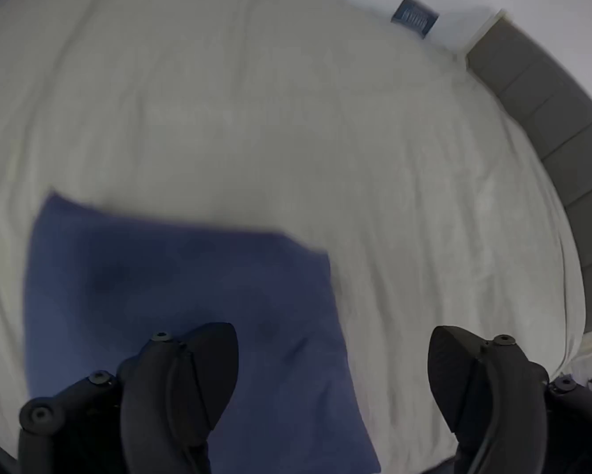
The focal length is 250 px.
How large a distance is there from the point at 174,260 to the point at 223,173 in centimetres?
8.2

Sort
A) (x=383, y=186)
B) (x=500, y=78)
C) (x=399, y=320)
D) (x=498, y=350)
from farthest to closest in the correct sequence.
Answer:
(x=500, y=78) > (x=383, y=186) > (x=399, y=320) > (x=498, y=350)

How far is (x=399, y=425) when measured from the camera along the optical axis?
0.547ft

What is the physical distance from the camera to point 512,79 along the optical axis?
1.648 feet

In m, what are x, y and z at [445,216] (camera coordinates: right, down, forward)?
(0.184, -0.023, 0.272)

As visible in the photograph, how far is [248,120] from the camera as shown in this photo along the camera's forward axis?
0.752 feet

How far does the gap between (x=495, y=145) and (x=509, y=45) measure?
58.3 cm

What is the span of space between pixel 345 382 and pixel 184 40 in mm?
407

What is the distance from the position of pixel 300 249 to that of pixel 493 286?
26.9cm

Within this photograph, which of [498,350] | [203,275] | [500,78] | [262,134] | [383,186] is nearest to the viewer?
[498,350]

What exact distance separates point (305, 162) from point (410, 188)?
13.1cm

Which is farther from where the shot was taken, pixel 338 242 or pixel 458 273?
pixel 458 273

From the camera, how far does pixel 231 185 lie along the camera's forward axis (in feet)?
0.663

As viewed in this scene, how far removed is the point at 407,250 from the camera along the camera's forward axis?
0.774ft

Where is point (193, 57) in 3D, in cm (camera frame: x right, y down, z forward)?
(-13.2, -20.6, 23.6)

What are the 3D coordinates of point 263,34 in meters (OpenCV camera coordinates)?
(-0.062, -0.299, 0.297)

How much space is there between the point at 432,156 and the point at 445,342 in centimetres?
30.2

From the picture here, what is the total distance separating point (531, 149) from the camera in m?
0.458

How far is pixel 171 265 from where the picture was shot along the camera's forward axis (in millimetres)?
164

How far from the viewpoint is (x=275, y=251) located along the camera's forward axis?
185 mm

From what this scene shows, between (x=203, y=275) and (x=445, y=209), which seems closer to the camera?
(x=203, y=275)

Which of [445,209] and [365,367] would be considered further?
[445,209]

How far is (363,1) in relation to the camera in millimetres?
647
